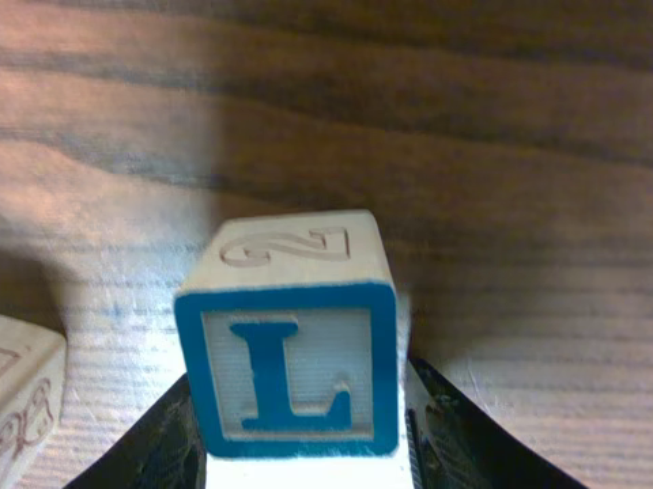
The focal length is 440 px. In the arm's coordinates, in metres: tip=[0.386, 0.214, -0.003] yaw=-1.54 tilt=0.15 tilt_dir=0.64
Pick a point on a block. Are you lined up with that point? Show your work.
Block: pixel (285, 303)
Spot straight below the gripper: (294, 388)
Gap right in the picture: about 0.002 m
Gap up in the picture: about 0.037 m
Picture right, in the arm's axes = (cos(yaw), sin(yaw)) = (cos(-1.54), sin(-1.54)) = (0.031, -1.000)
Picture up, in the arm's axes = (-sin(yaw), cos(yaw)) = (1.000, 0.031)
Move = gap right * picture right + gap up * picture up = 0.002 * (0.031, -1.000) + 0.037 * (1.000, 0.031) = (0.037, -0.001) m
Goal = tip + move = (0.386, 0.214) + (0.037, -0.001) = (0.423, 0.213) m
Length of the move = sqrt(0.037^2 + (-0.001)^2) = 0.037 m
Lined up (within 0.02 m)? 0.037 >= 0.02, so no
